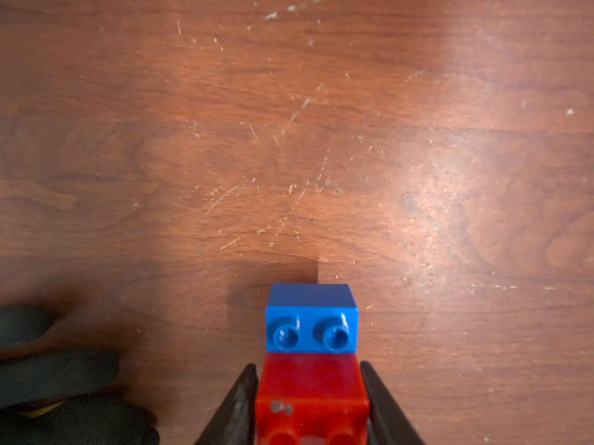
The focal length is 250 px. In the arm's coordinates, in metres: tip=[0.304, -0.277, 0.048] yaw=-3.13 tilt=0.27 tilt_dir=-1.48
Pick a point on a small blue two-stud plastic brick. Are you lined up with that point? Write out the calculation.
Small blue two-stud plastic brick: at (312, 312)
Going straight down, the gripper lands at: (311, 368)
Error right in the image ≈ 0.000 m
Error up in the image ≈ 0.025 m
Image right, in the arm's axes = (cos(yaw), sin(yaw)) = (cos(-3.13), sin(-3.13)) = (-1.000, -0.012)
Image up, in the arm's axes = (-sin(yaw), cos(yaw)) = (0.012, -1.000)
Move = error right * image right + error up * image up = 0.000 * (-1.000, -0.012) + 0.025 * (0.012, -1.000) = (0.000, -0.025) m
New position = tip + move = (0.304, -0.277) + (0.000, -0.025) = (0.304, -0.302) m
Length of the move = sqrt(0.000^2 + (-0.025)^2) = 0.025 m
Lined up (within 0.02 m)? 0.025 >= 0.02, so no
